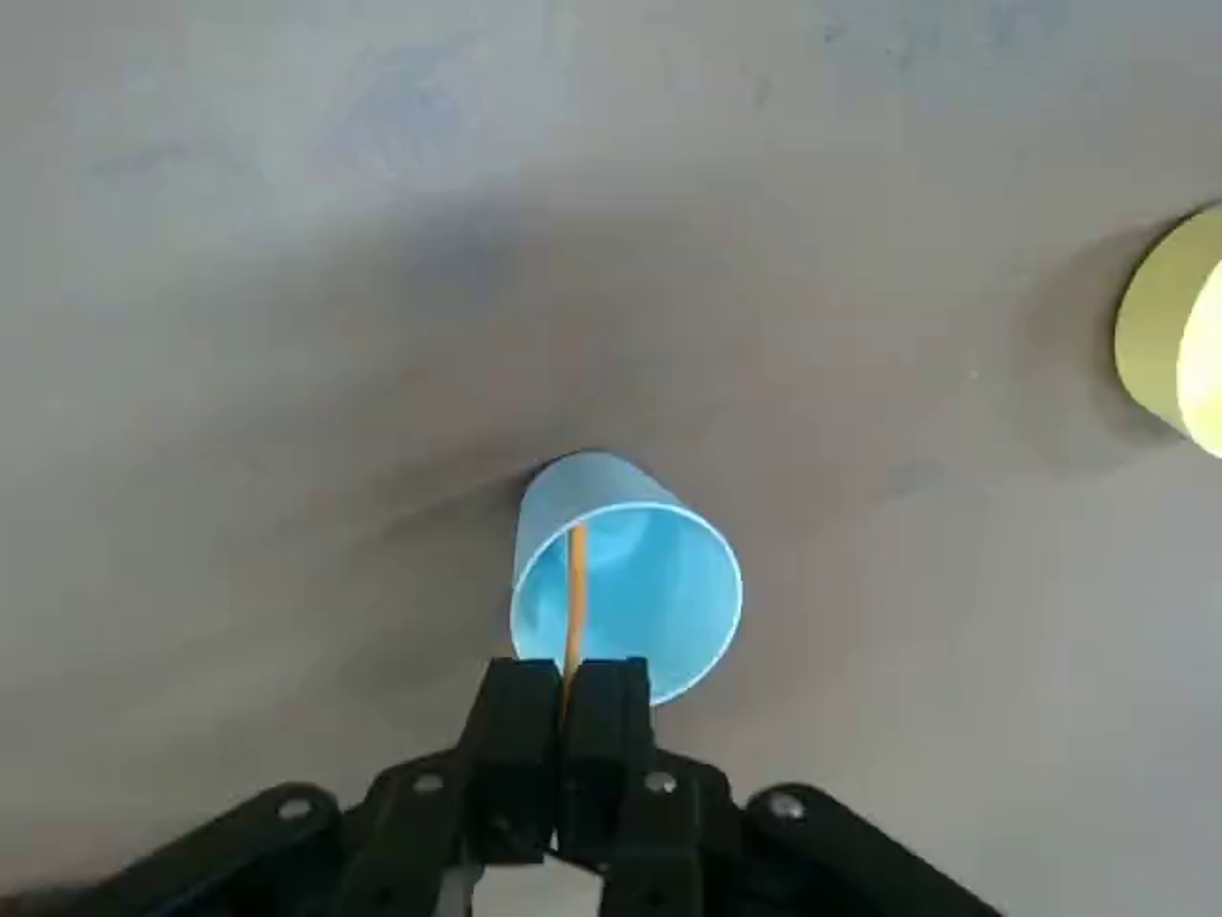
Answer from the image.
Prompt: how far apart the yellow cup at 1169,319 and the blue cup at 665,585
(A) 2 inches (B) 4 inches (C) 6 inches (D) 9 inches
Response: D

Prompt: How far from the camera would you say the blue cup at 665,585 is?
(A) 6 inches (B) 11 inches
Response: B

